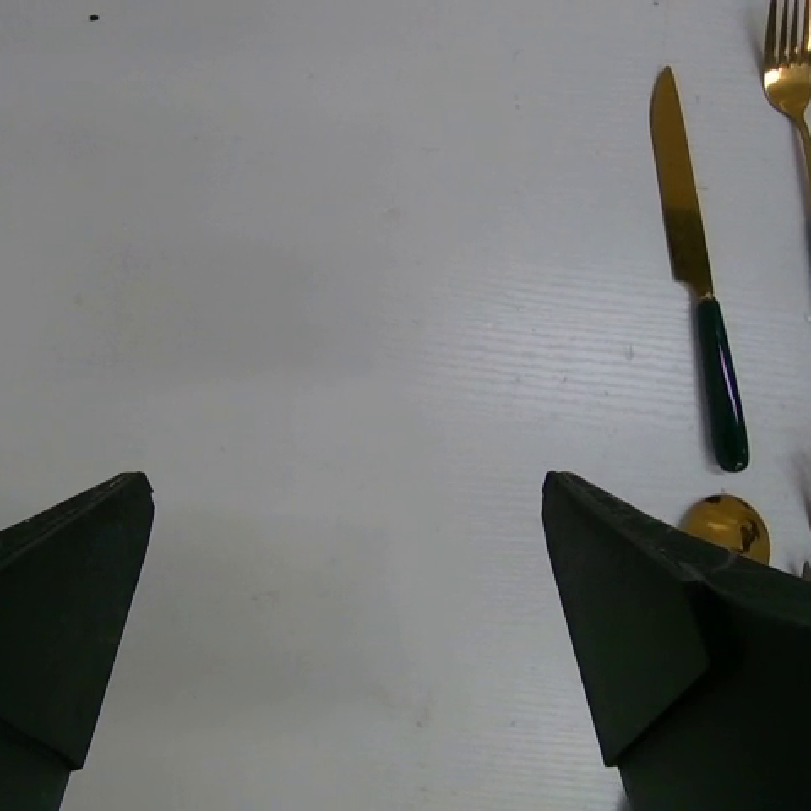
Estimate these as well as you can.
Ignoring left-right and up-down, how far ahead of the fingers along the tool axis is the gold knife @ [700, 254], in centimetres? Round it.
About 18 centimetres, forward only.
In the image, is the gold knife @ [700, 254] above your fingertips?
Yes.
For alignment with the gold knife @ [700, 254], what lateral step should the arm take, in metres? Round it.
From here, 0.17 metres to the right.
